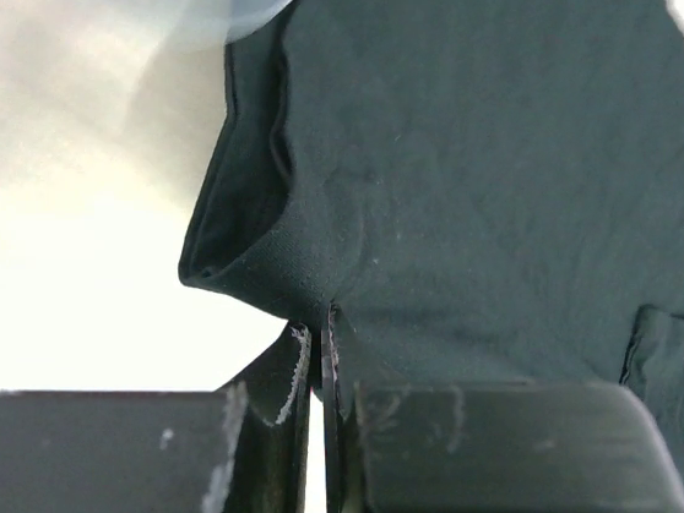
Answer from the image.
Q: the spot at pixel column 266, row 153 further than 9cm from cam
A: Yes.
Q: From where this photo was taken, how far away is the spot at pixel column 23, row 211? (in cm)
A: 19.1cm.
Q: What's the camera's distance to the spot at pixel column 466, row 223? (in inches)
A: 11.3in.
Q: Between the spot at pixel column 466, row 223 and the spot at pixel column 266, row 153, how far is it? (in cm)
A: 13.4cm.
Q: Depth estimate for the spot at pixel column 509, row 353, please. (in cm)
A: 30.8cm.
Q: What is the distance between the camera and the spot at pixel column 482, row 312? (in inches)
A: 11.7in.
